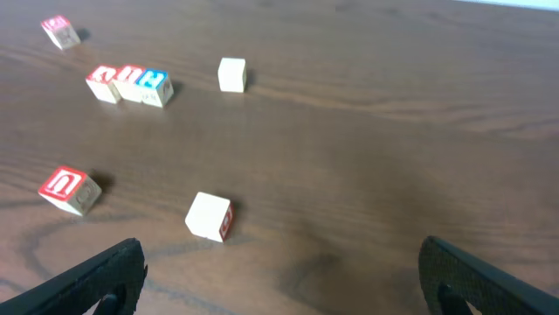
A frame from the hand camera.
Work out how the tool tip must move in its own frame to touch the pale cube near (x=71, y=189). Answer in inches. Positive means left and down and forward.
[+7.2, +2.3, +5.6]
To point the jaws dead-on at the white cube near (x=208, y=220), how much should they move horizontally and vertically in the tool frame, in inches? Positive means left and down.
[+2.3, +3.0]
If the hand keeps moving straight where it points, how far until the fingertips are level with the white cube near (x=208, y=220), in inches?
4.8
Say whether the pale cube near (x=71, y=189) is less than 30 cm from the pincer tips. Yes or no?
Yes.
